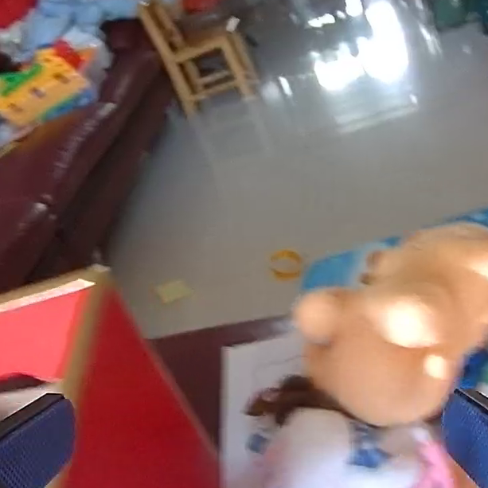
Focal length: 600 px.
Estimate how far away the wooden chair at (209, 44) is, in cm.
279.5
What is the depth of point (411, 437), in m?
0.386
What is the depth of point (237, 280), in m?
1.559
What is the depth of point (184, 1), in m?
2.826
